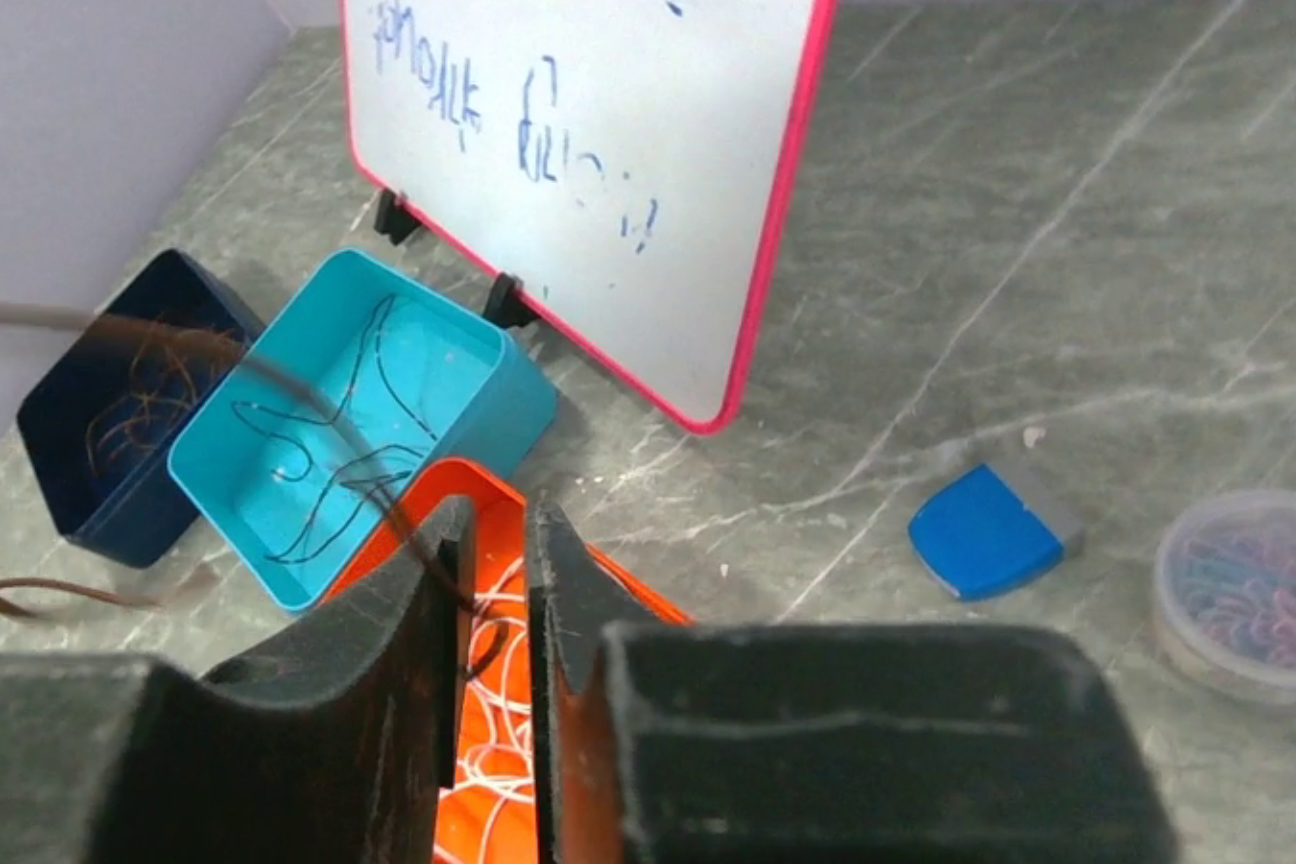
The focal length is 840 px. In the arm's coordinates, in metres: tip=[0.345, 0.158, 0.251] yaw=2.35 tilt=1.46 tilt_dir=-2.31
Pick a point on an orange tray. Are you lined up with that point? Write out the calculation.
Orange tray: at (484, 811)
Where the gripper would land if lowered vertically: (787, 757)
Error right in the image ≈ -0.138 m
Error up in the image ≈ -0.011 m
Image right, in the arm's axes = (cos(yaw), sin(yaw)) = (cos(2.35), sin(2.35)) = (-0.703, 0.711)
Image up, in the arm's axes = (-sin(yaw), cos(yaw)) = (-0.711, -0.703)
Move = error right × image right + error up × image up = -0.138 × (-0.703, 0.711) + (-0.011) × (-0.711, -0.703) = (0.105, -0.090) m
Target = tip + move = (0.345, 0.158) + (0.105, -0.090) = (0.450, 0.068) m
Distance to move = √(0.105² + (-0.090)²) = 0.138 m
Lined up (within 0.02 m)? 0.138 ≥ 0.02, so no
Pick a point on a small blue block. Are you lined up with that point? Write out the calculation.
Small blue block: at (993, 532)
Where the gripper would land if lowered vertically: (787, 757)
Error right in the image ≈ 0.095 m
Error up in the image ≈ 0.069 m
Image right, in the arm's axes = (cos(yaw), sin(yaw)) = (cos(2.35), sin(2.35)) = (-0.703, 0.711)
Image up, in the arm's axes = (-sin(yaw), cos(yaw)) = (-0.711, -0.703)
Move = error right × image right + error up × image up = 0.095 × (-0.703, 0.711) + 0.069 × (-0.711, -0.703) = (-0.116, 0.019) m
Target = tip + move = (0.345, 0.158) + (-0.116, 0.019) = (0.229, 0.177) m
Distance to move = √((-0.116)² + 0.019²) = 0.118 m
Lined up (within 0.02 m)? 0.118 ≥ 0.02, so no
